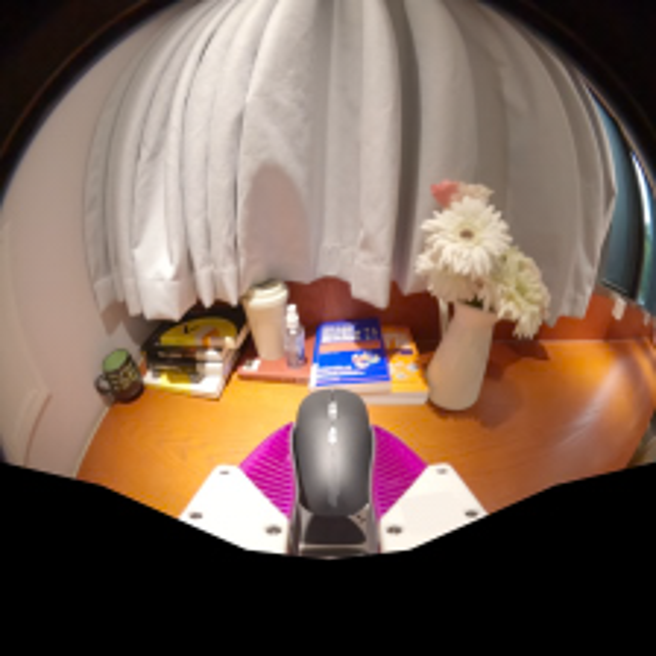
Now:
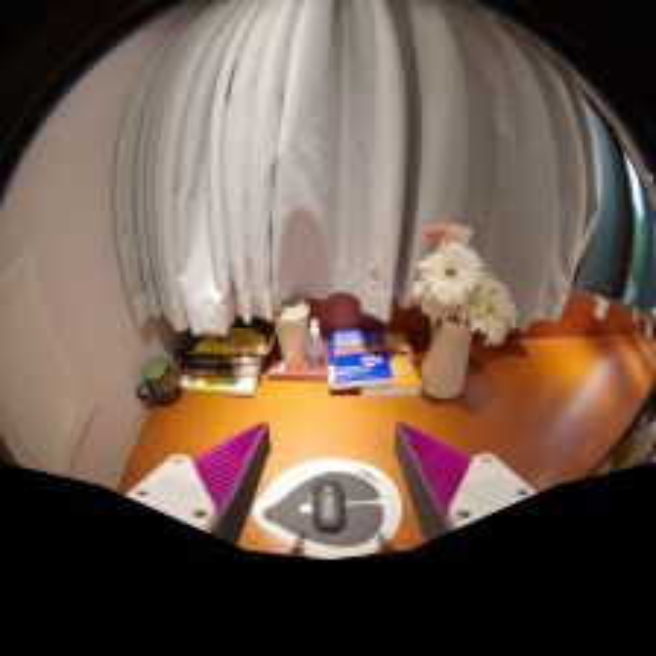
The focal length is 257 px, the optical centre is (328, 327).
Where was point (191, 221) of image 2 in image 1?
[150, 186]
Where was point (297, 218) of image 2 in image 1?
[267, 174]
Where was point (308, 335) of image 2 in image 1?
[286, 325]
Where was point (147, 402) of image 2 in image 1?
[108, 397]
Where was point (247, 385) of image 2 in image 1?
[212, 384]
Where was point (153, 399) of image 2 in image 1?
[114, 395]
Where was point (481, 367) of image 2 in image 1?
[499, 372]
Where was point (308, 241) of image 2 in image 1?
[284, 205]
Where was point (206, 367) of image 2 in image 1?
[169, 361]
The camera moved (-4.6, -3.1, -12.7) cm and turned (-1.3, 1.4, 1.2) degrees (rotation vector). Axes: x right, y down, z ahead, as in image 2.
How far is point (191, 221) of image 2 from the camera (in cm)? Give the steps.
Same point in image 1: (150, 186)
Lens distortion: too large to triangulate
Depth by eye ≈ 40.4 cm
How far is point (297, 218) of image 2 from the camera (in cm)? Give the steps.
Same point in image 1: (267, 174)
Lens distortion: too large to triangulate
Depth by eye ≈ 44.7 cm
